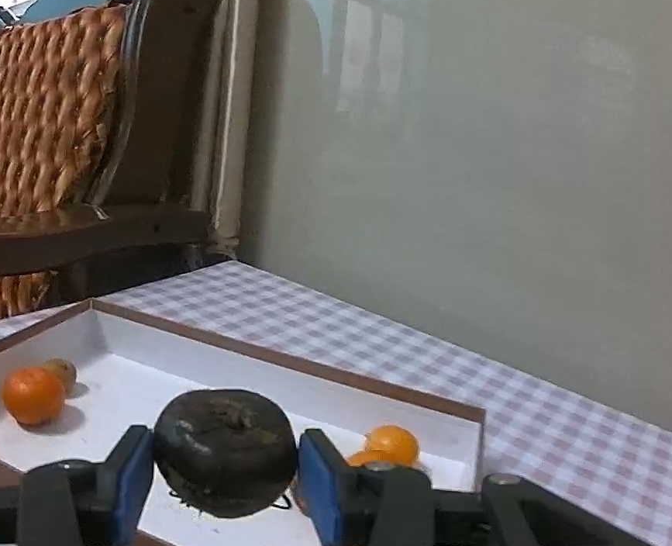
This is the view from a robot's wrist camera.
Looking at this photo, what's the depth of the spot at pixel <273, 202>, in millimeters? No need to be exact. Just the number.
788
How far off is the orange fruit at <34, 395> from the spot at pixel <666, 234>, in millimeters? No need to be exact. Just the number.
555
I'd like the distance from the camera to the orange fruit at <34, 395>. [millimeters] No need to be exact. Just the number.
325
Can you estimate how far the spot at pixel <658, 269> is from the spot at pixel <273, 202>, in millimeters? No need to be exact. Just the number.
502
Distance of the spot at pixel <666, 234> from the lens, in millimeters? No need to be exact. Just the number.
497
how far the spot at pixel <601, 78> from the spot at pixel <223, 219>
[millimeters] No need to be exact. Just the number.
512
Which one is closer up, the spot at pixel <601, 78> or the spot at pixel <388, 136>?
spot at pixel <601, 78>
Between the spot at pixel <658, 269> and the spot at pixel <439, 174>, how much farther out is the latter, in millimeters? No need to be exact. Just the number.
131
